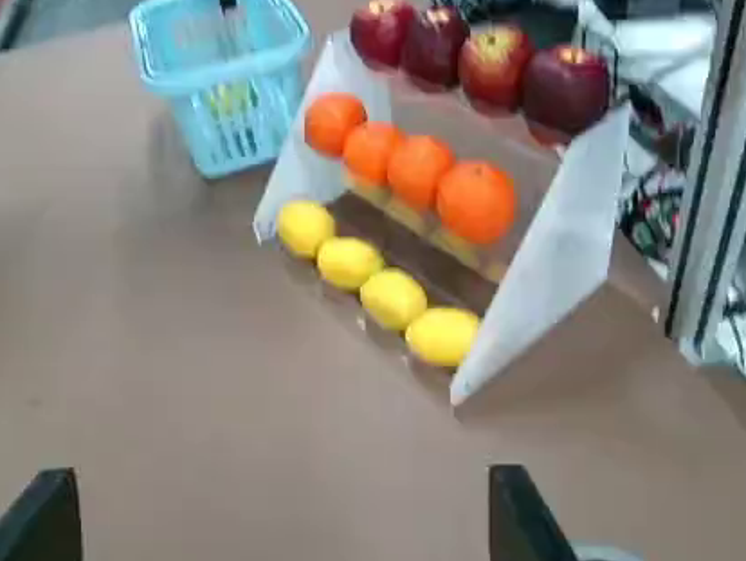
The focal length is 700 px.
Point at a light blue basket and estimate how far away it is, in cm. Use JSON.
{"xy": [227, 76], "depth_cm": 88.8}
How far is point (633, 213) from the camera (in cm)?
88.0
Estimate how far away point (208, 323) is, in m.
0.801
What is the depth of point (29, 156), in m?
1.170
